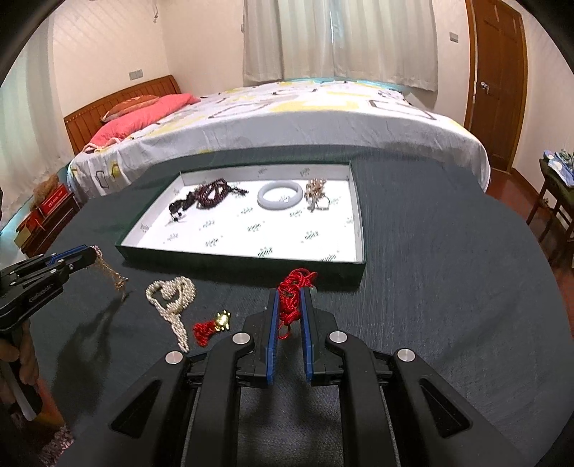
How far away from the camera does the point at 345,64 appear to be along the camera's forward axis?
1.311 m

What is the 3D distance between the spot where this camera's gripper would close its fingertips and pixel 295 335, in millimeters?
71

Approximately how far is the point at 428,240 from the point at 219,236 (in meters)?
0.277

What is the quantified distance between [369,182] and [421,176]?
134mm

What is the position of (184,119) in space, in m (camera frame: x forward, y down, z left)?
(0.821, -0.563, 0.488)

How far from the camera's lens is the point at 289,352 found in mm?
171

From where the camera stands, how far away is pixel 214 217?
1.045 ft

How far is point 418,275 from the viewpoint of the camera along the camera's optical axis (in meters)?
0.211

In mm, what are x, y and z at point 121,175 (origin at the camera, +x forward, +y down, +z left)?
(735, -292, 747)

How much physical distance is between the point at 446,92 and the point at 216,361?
7.483 ft

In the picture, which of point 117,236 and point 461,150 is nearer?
point 117,236

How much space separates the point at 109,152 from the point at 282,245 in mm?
1047

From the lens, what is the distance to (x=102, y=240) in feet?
1.062

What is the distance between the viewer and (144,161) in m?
0.681

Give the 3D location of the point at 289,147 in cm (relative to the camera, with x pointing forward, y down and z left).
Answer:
(52.2, -23.6, 0.1)

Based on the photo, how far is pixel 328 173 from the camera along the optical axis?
352 mm

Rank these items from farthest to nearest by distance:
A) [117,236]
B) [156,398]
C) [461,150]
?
[461,150]
[117,236]
[156,398]

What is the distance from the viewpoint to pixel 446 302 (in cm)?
18.1

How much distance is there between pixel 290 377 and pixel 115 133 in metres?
1.464

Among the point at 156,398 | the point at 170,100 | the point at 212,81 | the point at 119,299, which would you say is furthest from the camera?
the point at 212,81

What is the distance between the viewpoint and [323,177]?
35.8 centimetres

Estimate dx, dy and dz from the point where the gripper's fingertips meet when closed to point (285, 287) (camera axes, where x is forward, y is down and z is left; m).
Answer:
(0.001, -0.008, 0.004)

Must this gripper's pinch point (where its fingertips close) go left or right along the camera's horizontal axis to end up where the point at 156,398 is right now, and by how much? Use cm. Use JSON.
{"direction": "left", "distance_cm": 3.9}

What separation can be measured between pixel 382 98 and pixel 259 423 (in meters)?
1.073

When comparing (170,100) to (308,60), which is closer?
(170,100)

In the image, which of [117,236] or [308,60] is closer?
[117,236]

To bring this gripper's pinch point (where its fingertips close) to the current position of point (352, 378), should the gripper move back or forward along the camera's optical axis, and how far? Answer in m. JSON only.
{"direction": "back", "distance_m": 0.075}
